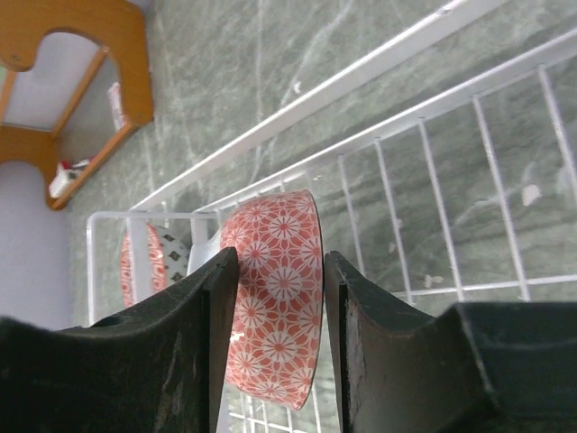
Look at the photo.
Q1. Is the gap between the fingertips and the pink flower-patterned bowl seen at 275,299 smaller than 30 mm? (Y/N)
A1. Y

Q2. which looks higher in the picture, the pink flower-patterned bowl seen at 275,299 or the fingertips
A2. the fingertips

